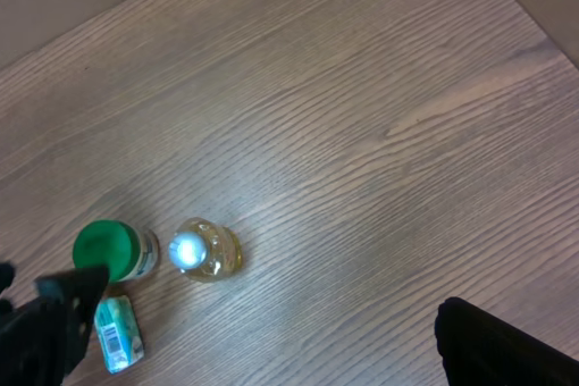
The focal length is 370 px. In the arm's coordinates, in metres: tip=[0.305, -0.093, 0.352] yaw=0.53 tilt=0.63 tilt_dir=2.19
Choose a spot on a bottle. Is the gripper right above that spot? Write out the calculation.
Bottle: pixel (204, 250)
Where the gripper would land: (281, 268)
Offset right in the image ≈ -0.075 m
Offset up in the image ≈ 0.020 m
Image right, in the arm's axes = (cos(yaw), sin(yaw)) = (cos(0.53), sin(0.53)) = (0.863, 0.506)
Image up, in the arm's axes = (-sin(yaw), cos(yaw)) = (-0.506, 0.863)
Move = offset right × image right + offset up × image up = -0.075 × (0.863, 0.506) + 0.020 × (-0.506, 0.863) = (-0.075, -0.021) m
Goal = tip + move = (0.305, -0.093) + (-0.075, -0.021) = (0.230, -0.114) m
Length of the move = √((-0.075)² + (-0.021)²) = 0.078 m
Lined up (within 0.02 m)? 0.078 ≥ 0.02, so no
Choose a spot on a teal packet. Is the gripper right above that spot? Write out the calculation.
Teal packet: pixel (117, 328)
Where the gripper would land: (281, 268)
Offset right in the image ≈ -0.178 m
Offset up in the image ≈ -0.066 m
Image right, in the arm's axes = (cos(yaw), sin(yaw)) = (cos(0.53), sin(0.53)) = (0.863, 0.506)
Image up, in the arm's axes = (-sin(yaw), cos(yaw)) = (-0.506, 0.863)
Move = offset right × image right + offset up × image up = -0.178 × (0.863, 0.506) + (-0.066) × (-0.506, 0.863) = (-0.120, -0.147) m
Goal = tip + move = (0.305, -0.093) + (-0.120, -0.147) = (0.185, -0.240) m
Length of the move = √((-0.120)² + (-0.147)²) = 0.190 m
Lined up (within 0.02 m)? 0.190 ≥ 0.02, so no
